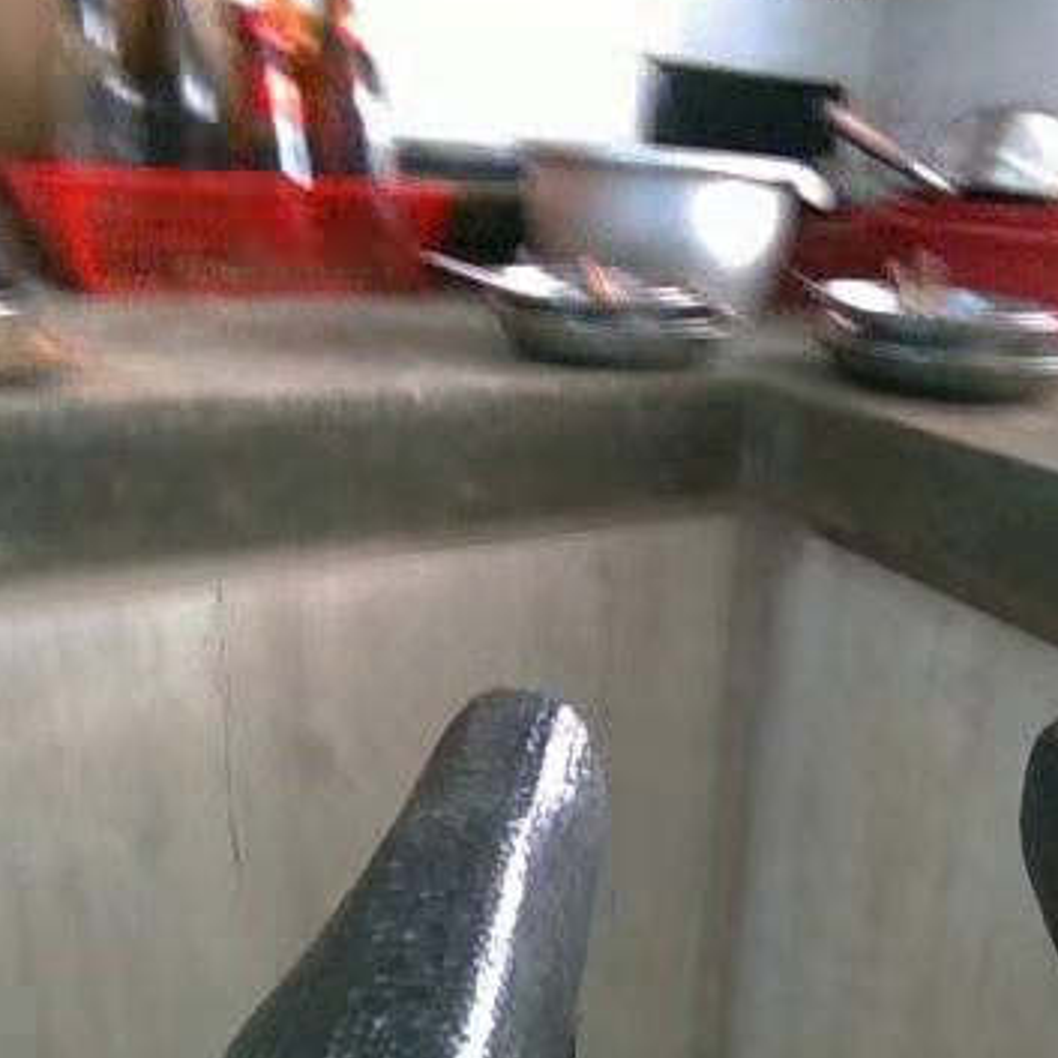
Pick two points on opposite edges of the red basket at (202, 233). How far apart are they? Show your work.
Actual size ≈ 27.1 cm
Endpoints: (31, 225), (429, 244)
Apparent size = √((429 − 31)² + (244 − 225)²) = 398 px
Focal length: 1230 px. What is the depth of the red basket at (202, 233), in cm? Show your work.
Distance from the camera = focal length × actual size / apparent size = 1230 × 27.1 / 398 = 83.8 cm
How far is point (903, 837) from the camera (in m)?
0.755
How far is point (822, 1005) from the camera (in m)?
0.860
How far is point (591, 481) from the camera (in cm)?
70.4
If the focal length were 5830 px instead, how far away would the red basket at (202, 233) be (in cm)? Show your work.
Distance from the camera = focal length × actual size / apparent size = 5830 × 27.1 / 398 = 397.0 cm
